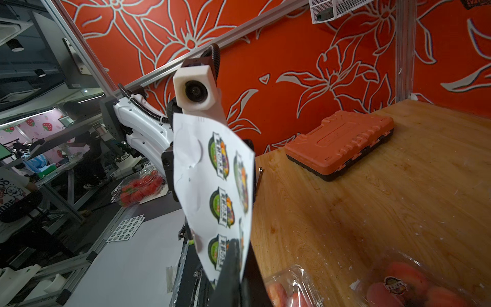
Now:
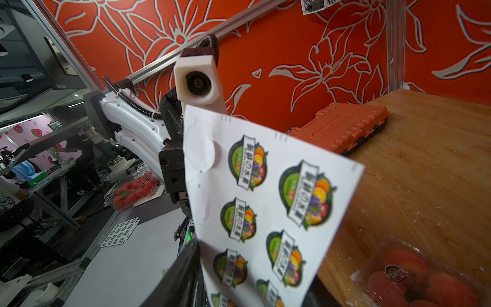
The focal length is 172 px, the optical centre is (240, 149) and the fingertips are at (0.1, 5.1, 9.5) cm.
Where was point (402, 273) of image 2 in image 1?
[401, 285]
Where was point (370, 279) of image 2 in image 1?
[369, 289]
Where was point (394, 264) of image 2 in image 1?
[394, 276]
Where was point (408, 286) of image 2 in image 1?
[407, 299]
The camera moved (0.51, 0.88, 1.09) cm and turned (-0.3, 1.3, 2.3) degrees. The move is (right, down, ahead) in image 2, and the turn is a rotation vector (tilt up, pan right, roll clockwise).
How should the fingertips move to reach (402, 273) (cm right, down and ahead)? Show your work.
In image 1: (401, 285)
Lens distortion: small
Corrected for the turn = (401, 285) rotated by (0.3, -1.3, -2.3) degrees = (398, 274)
Parallax in x = 398 − 402 = -4 px, too small to triangulate
Depth ≈ 22.3 cm
Right of the camera ≈ 21.1 cm
Down from the camera ≈ 15.0 cm
Offset = (right, down, depth) − fingertips = (21.1, 15.0, 22.3) − (0.1, 5.1, 9.5) = (21.0, 9.9, 12.8) cm
Between the fingers? no
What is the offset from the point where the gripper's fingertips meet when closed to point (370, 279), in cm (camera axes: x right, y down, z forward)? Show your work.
In image 1: (369, 289)
Lens distortion: small
Corrected for the turn = (369, 289) rotated by (0.3, -1.3, -2.3) degrees = (368, 280)
Parallax in x = 368 − 370 = -2 px, too small to triangulate
Depth ≈ 24.2 cm
Right of the camera ≈ 18.3 cm
Down from the camera ≈ 17.1 cm
Offset = (right, down, depth) − fingertips = (18.3, 17.1, 24.2) − (0.1, 5.1, 9.5) = (18.2, 12.0, 14.7) cm
Between the fingers? no
